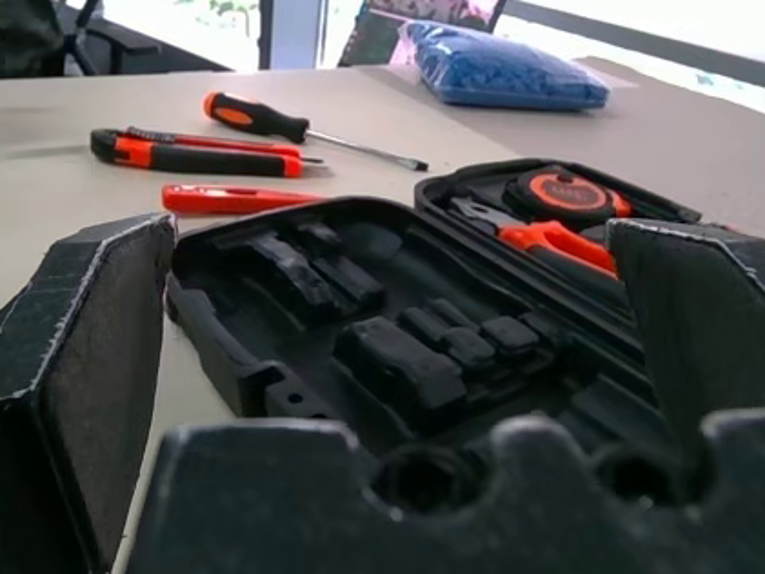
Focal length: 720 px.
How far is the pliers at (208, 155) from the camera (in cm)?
46.1
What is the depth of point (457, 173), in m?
0.437
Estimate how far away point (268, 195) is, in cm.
42.0
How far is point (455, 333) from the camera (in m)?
0.285
